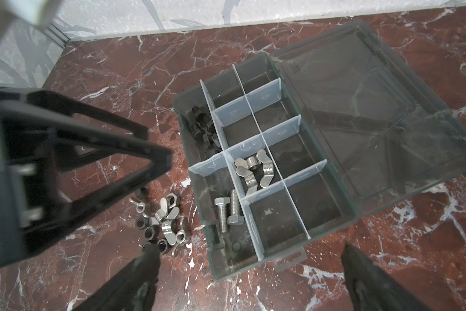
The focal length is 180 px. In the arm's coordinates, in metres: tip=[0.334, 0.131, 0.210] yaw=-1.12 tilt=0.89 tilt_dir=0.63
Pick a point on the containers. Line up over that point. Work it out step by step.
Containers: pixel (313, 202)
Going straight down, the gripper lands at: (277, 240)
Gap right in the picture ≈ 0.059 m
Gap up in the picture ≈ 0.048 m
Picture right, in the arm's axes = (cos(yaw), sin(yaw)) = (cos(-1.12), sin(-1.12)) = (0.436, -0.900)
Picture up, in the arm's axes = (-sin(yaw), cos(yaw)) = (0.900, 0.436)
Move = gap right · picture right + gap up · picture up = 0.059 · (0.436, -0.900) + 0.048 · (0.900, 0.436) = (0.069, -0.032) m
New position = tip + move = (0.334, 0.131) + (0.069, -0.032) = (0.403, 0.099) m
Distance to move = √(0.069² + (-0.032)²) = 0.076 m
Already lined up (within 0.02 m)? 0.076 ≥ 0.02, so no
